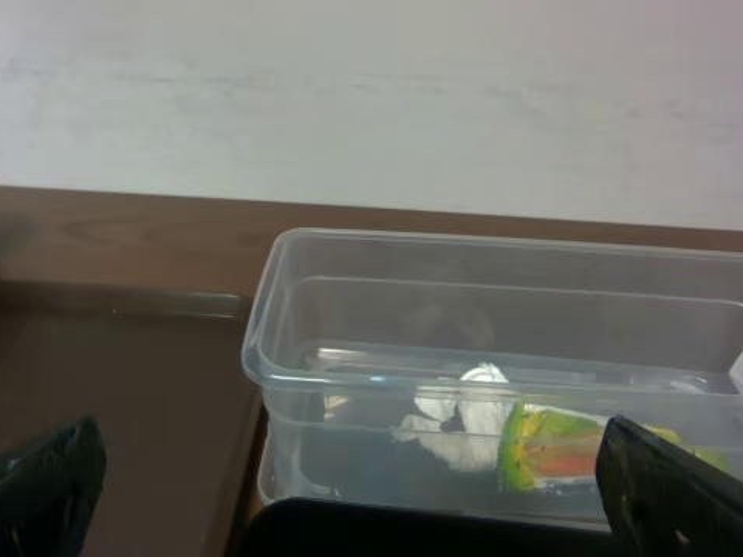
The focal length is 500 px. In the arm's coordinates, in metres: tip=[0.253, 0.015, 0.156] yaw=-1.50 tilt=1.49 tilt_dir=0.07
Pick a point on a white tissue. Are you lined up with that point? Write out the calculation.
White tissue: pixel (463, 406)
Where the gripper would land if it went straight down: below the image
Gap right in the image ≈ 0.055 m
Gap up in the image ≈ 0.107 m
Image right, in the arm's axes = (cos(yaw), sin(yaw)) = (cos(-1.50), sin(-1.50)) = (0.071, -0.997)
Image up, in the arm's axes = (-sin(yaw), cos(yaw)) = (0.997, 0.071)
Move = gap right × image right + gap up × image up = 0.055 × (0.071, -0.997) + 0.107 × (0.997, 0.071) = (0.111, -0.047) m
Target = tip + move = (0.253, 0.015) + (0.111, -0.047) = (0.364, -0.032) m
Distance to move = √(0.111² + (-0.047)²) = 0.121 m
Lined up (within 0.02 m)? 0.121 ≥ 0.02, so no
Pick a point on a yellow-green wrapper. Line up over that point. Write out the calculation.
Yellow-green wrapper: pixel (568, 446)
Where the gripper would land if it went straight down: below the image
Gap right in the image ≈ 0.114 m
Gap up in the image ≈ 0.114 m
Image right, in the arm's axes = (cos(yaw), sin(yaw)) = (cos(-1.50), sin(-1.50)) = (0.071, -0.997)
Image up, in the arm's axes = (-sin(yaw), cos(yaw)) = (0.997, 0.071)
Move = gap right × image right + gap up × image up = 0.114 × (0.071, -0.997) + 0.114 × (0.997, 0.071) = (0.122, -0.106) m
Target = tip + move = (0.253, 0.015) + (0.122, -0.106) = (0.375, -0.091) m
Distance to move = √(0.122² + (-0.106)²) = 0.162 m
Lined up to begin with (within 0.02 m)? 0.162 ≥ 0.02, so no
